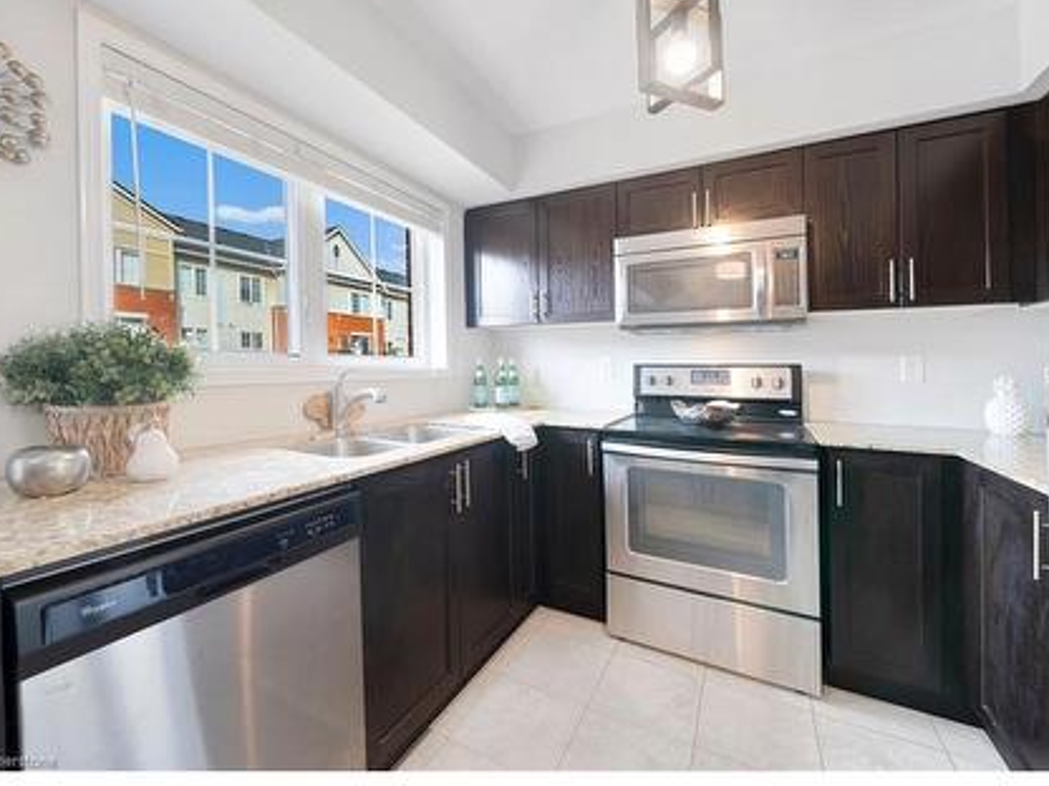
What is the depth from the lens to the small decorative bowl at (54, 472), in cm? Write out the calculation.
Edges: (5, 473), (93, 468)
Physical size parallel to the image plane ≈ 18.0 cm
Apparent size = √((93 − 5)² + (473 − 468)²) = 88 px
Focal length ≈ 470 px
Distance from the camera = focal length × physical size / apparent size = 470 × 18.0 / 88 = 96.1 cm
